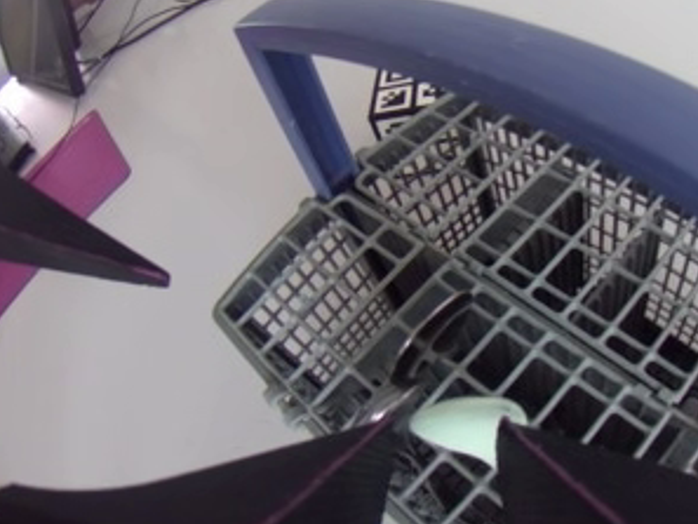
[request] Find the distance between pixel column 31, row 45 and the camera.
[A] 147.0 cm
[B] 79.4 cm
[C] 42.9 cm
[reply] B
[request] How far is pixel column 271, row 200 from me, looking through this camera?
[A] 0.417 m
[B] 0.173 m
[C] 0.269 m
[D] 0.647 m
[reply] A
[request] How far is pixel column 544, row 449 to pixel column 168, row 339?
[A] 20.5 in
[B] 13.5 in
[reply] B
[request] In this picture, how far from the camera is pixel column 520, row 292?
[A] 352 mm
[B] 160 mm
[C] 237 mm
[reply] B
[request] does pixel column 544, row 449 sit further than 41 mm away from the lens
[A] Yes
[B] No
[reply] A
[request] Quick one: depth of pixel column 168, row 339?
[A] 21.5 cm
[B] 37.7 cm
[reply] B
